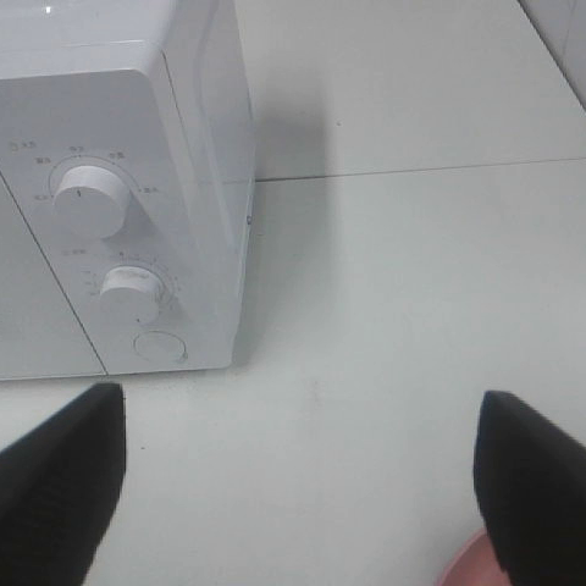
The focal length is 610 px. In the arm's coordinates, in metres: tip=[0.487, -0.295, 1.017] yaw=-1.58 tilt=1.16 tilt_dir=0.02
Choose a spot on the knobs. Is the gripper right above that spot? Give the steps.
Knobs: pixel (92, 202)
Spot straight below the gripper: below the image
Offset right in the image ≈ -0.110 m
Offset up in the image ≈ 0.181 m
Image right, in the arm's axes = (cos(yaw), sin(yaw)) = (cos(-1.58), sin(-1.58)) = (-0.009, -1.000)
Image up, in the arm's axes = (-sin(yaw), cos(yaw)) = (1.000, -0.009)
Move = offset right × image right + offset up × image up = -0.110 × (-0.009, -1.000) + 0.181 × (1.000, -0.009) = (0.182, 0.108) m
Target = tip + move = (0.487, -0.295) + (0.182, 0.108) = (0.669, -0.187) m
Distance to move = √(0.182² + 0.108²) = 0.212 m
Lined up (within 0.02 m)? 0.212 ≥ 0.02, so no
